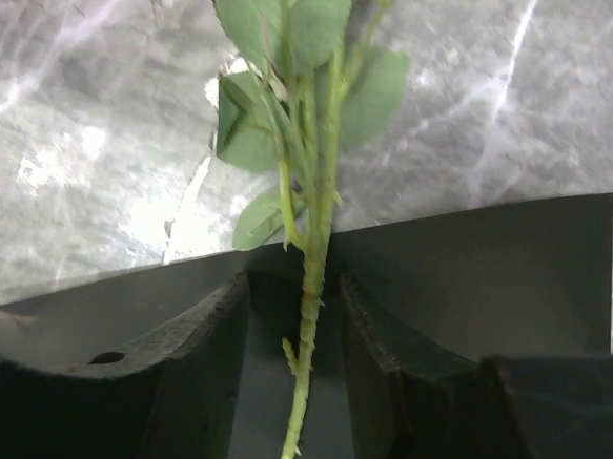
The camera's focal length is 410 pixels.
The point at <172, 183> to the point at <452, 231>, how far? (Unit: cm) Roughly 9.8 cm
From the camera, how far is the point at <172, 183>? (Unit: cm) Roughly 14.3 cm
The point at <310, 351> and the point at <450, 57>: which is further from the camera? The point at <310, 351>
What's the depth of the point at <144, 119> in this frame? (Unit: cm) Roughly 13.8 cm
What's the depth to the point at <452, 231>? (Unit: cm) Roughly 14.3 cm
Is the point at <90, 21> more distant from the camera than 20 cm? No
